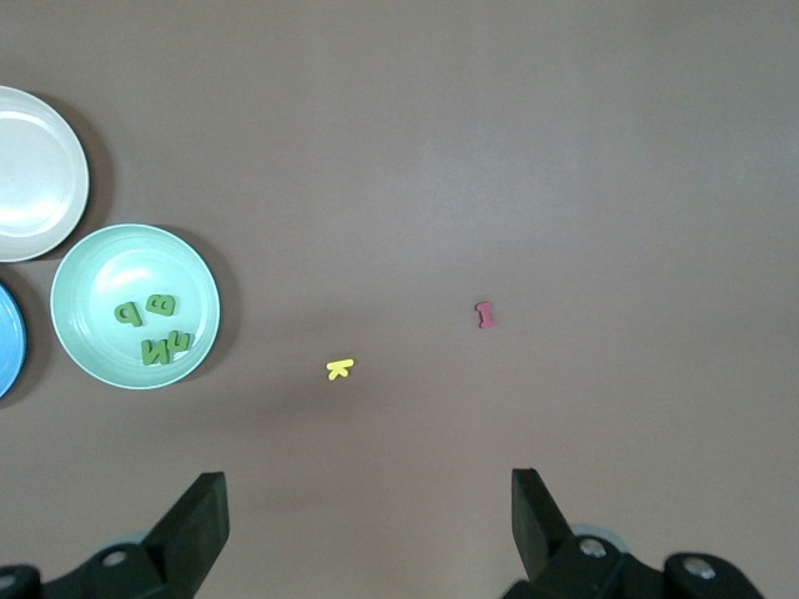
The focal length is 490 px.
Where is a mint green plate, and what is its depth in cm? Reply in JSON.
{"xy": [122, 268], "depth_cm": 58.2}
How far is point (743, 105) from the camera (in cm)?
59.3
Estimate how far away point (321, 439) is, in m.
0.621
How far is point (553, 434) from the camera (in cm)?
63.1
